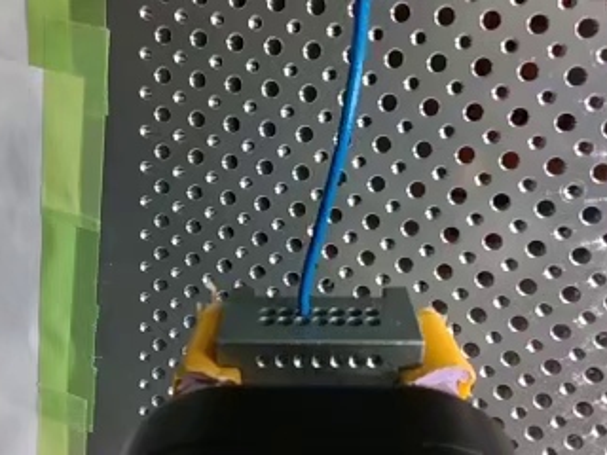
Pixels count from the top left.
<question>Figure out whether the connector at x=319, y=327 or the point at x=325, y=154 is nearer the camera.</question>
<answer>The connector at x=319, y=327.</answer>
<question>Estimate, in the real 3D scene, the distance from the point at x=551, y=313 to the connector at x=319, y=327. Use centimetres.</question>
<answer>20 cm.</answer>
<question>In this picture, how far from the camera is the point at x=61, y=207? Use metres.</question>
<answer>0.35 m.</answer>
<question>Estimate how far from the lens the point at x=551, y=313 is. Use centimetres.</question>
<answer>28 cm.</answer>
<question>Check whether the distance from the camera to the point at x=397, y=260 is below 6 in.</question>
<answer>No.</answer>
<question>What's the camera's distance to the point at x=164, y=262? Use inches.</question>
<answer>13 in.</answer>
